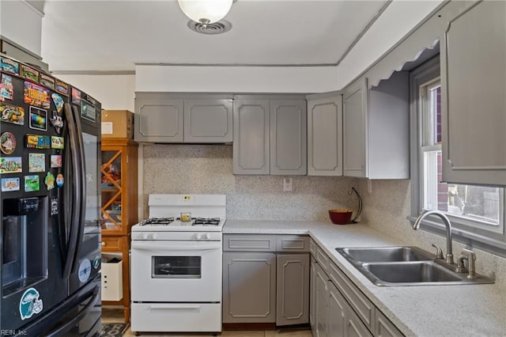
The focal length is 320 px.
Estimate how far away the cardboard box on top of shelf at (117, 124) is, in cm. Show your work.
Endpoints: (101, 124), (133, 124)
Real span ≈ 29.6 cm
Span in pixels = 133 - 101 = 32 px
Distance = focal length * real span / span in pixels = 320 * 29.6 / 32 = 296.0 cm
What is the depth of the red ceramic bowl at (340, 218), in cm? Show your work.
Endpoints: (328, 215), (352, 215)
Real span ≈ 22.1 cm
Span in pixels = 352 - 328 = 24 px
Distance = focal length * real span / span in pixels = 320 * 22.1 / 24 = 294.7 cm
